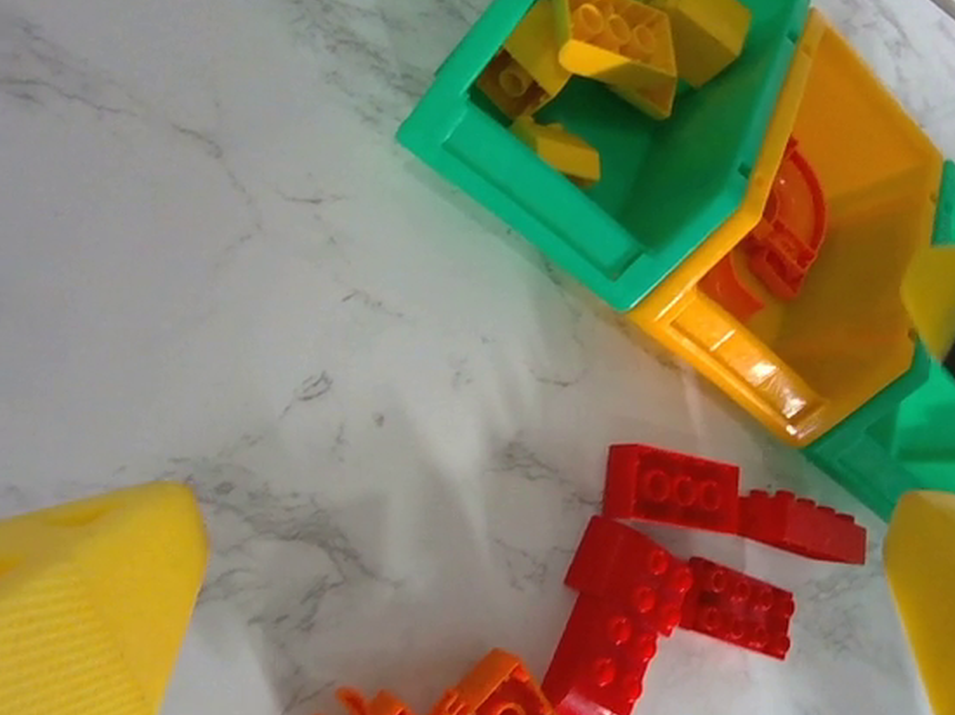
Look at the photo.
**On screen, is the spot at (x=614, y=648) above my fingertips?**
no

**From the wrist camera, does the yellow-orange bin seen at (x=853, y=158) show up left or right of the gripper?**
right

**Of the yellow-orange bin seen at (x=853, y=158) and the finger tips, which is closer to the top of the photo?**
the yellow-orange bin seen at (x=853, y=158)

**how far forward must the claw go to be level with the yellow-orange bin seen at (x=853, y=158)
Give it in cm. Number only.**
31.0

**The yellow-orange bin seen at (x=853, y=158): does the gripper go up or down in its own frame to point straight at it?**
down

